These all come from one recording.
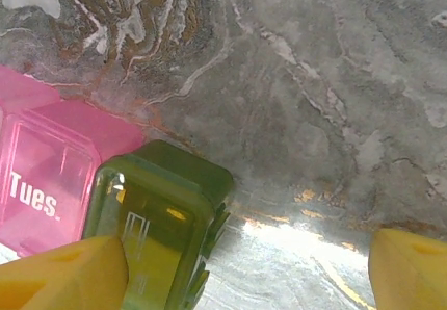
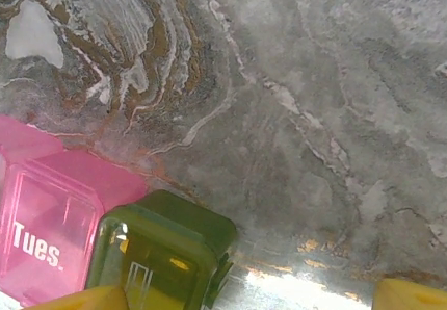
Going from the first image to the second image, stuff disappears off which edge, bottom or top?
Bottom.
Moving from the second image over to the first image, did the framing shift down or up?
Down.
